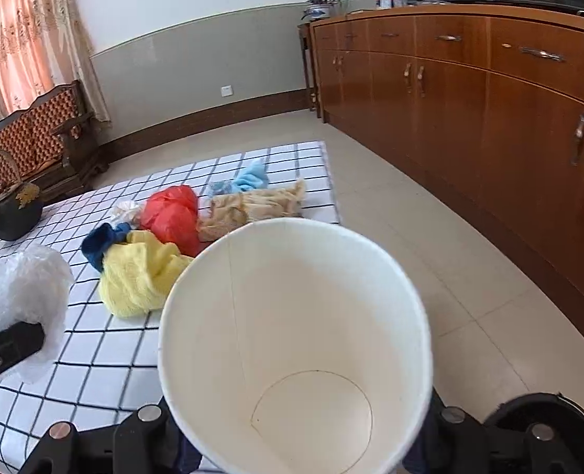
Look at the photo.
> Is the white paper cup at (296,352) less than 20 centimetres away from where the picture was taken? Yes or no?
Yes.
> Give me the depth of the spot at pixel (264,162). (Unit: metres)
About 0.496 metres.
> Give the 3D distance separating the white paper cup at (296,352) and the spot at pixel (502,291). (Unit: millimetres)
About 898 millimetres.
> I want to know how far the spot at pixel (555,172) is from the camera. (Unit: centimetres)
About 60.0 centimetres.
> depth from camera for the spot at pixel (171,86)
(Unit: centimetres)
About 229.0 centimetres.
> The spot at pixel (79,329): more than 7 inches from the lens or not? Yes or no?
Yes.
